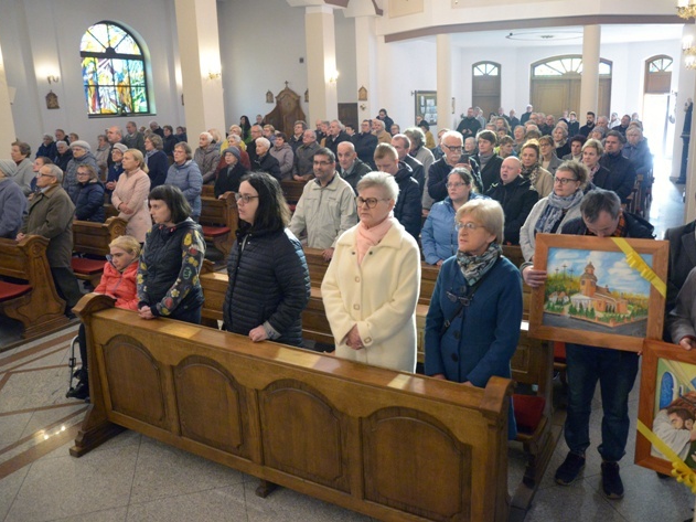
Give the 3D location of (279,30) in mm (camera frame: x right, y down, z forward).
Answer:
(-2097, -7072, 18373)

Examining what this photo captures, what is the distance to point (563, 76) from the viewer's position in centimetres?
2167

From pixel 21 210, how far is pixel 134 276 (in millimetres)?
2924

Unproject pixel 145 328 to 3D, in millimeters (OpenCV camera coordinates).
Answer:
(-1151, 382, 3402)

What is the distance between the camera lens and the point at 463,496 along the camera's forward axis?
2.51 m

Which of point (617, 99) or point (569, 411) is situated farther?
point (617, 99)

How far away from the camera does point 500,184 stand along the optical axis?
16.7 ft

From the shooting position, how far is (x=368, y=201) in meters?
2.88

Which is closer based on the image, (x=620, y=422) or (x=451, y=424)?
(x=451, y=424)

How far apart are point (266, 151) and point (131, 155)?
2424 millimetres

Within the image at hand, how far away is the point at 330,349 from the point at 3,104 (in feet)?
22.7

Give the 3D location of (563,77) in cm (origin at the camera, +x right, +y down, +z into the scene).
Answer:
(781, -665, 2168)

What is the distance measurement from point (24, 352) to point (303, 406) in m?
3.48

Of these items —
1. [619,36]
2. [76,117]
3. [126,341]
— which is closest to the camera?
[126,341]

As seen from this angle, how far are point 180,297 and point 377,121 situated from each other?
8088 millimetres

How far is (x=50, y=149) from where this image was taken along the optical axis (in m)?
12.1

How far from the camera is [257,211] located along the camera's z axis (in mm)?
3167

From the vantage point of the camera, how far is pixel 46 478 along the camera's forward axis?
3.42 metres

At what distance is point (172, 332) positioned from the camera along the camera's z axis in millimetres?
3297

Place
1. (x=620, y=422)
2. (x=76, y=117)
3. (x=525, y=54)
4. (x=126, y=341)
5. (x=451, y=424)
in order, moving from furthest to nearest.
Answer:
(x=525, y=54)
(x=76, y=117)
(x=126, y=341)
(x=620, y=422)
(x=451, y=424)

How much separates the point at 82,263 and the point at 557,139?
6794mm

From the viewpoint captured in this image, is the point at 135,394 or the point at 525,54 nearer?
the point at 135,394

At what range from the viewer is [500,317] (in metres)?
2.64
